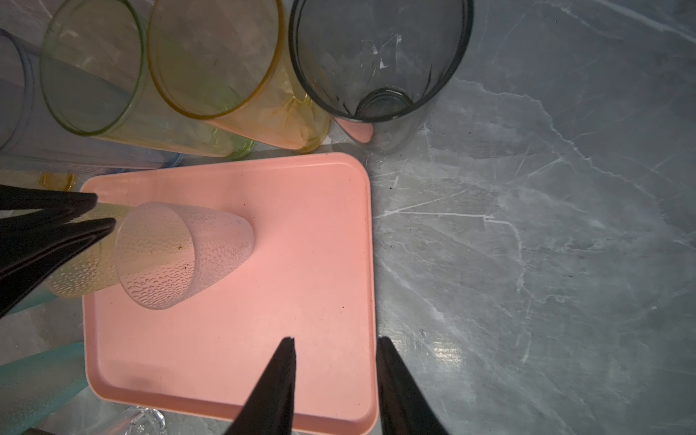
Q: Check the distance from my fingertips to the salmon-pink tray seen at (182, 358). (Unit: cm)
A: 30.7 cm in a straight line.
Q: What distance is the frosted tumbler seen at (182, 247) from the robot's fingertips? (Unit: cm)
A: Roughly 14.7 cm.
